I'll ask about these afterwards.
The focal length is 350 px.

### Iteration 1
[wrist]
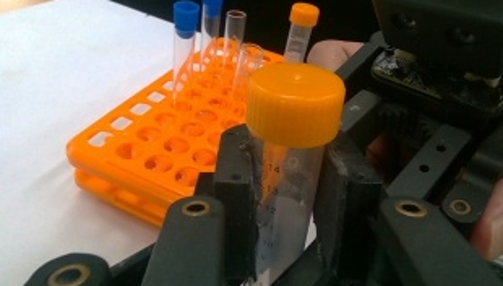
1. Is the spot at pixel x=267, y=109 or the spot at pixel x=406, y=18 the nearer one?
The spot at pixel x=267, y=109
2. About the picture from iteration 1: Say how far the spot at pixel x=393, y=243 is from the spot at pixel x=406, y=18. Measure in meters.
0.10 m
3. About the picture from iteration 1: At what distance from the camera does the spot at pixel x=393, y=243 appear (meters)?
0.06 m

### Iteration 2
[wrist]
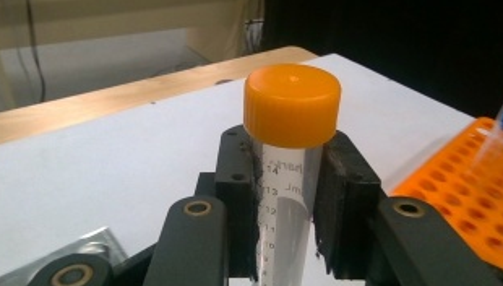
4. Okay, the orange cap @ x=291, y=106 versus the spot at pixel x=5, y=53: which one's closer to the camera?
The orange cap @ x=291, y=106
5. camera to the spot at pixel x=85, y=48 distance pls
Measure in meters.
2.12 m

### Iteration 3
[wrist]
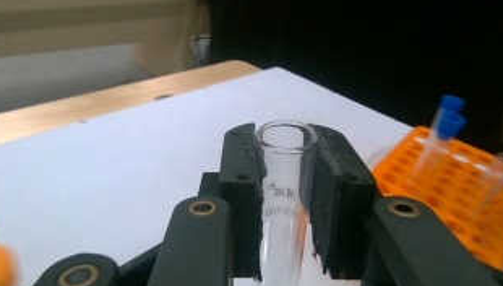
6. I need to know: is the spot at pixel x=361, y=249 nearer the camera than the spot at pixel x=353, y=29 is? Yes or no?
Yes
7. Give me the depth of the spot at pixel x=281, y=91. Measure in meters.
0.60 m

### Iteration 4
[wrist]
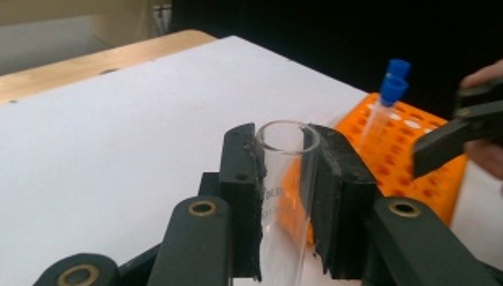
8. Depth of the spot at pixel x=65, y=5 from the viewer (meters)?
1.52 m
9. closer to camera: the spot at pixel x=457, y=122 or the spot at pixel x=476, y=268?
The spot at pixel x=476, y=268
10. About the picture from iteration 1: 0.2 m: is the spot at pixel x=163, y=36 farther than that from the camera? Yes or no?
Yes
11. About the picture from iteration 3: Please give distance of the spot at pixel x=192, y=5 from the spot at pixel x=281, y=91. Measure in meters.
1.43 m
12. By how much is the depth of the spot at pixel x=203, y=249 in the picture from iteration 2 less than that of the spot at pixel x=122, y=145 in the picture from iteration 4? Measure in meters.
0.30 m
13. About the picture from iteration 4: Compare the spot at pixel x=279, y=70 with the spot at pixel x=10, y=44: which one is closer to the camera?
The spot at pixel x=279, y=70
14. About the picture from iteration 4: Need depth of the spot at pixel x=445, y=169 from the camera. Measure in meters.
0.33 m
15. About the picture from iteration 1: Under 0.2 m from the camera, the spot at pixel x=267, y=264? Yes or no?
Yes
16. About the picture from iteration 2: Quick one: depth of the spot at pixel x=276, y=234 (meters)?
0.10 m
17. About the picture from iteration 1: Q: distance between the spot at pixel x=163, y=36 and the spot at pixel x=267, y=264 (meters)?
0.46 m
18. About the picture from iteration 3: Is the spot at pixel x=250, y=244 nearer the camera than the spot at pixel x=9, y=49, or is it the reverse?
The spot at pixel x=250, y=244
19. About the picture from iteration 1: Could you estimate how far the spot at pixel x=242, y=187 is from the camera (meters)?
0.08 m
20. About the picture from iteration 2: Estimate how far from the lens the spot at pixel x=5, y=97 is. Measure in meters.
1.45 m
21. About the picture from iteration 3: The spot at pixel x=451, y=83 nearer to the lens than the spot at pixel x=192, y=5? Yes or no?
Yes
